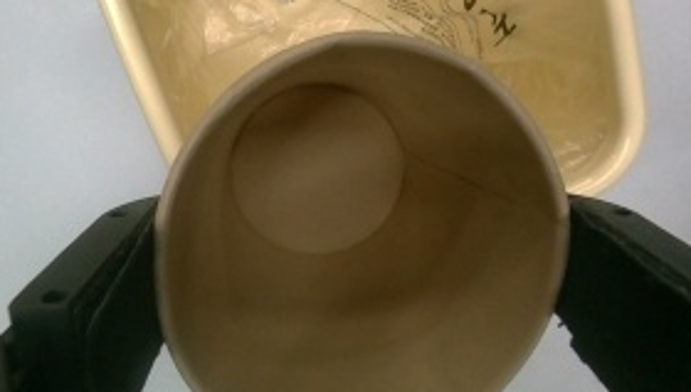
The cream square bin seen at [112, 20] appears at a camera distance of 0.155 metres.
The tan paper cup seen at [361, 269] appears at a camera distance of 0.165 metres.
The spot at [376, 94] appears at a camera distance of 0.154 metres.
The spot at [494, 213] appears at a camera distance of 0.118 metres.
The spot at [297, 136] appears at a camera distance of 0.169 metres.
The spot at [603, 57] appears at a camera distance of 0.186 metres.
